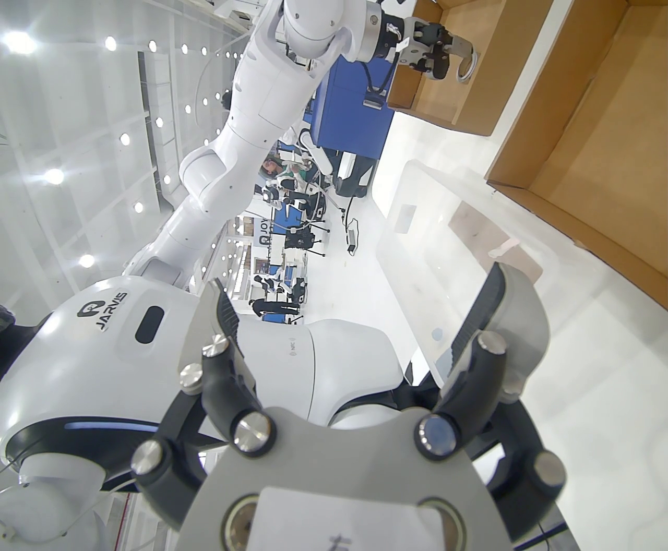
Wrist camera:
What depth does the camera see the point at <535, 181> at? Round it. -> 30 cm.
What depth does the camera see the point at <141, 373> at? Round it. -> 30 cm.
What depth does the camera see the point at <516, 420> at? Round it. -> 7 cm.
What depth does the camera see the point at <91, 410> at? Round it. -> 26 cm.
What depth does the camera see the point at <421, 246> at? Round it. -> 52 cm.
What depth does the camera see the point at <360, 133> at? Round it. -> 135 cm.
